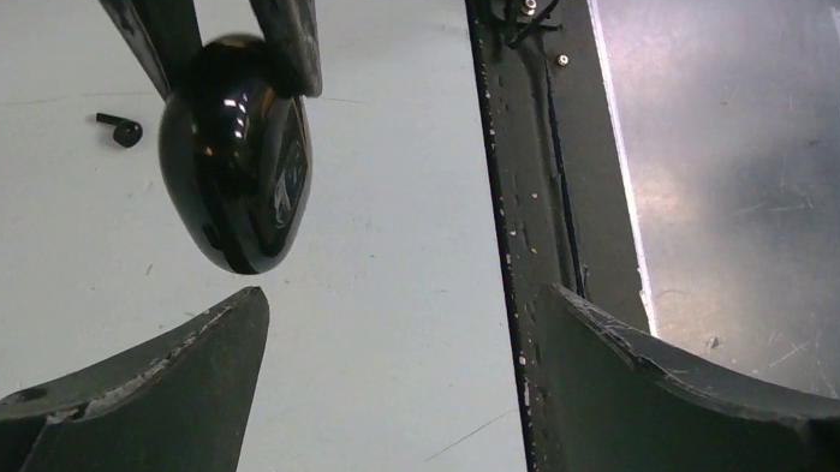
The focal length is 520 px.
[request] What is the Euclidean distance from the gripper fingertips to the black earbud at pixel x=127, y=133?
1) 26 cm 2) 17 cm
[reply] 1)
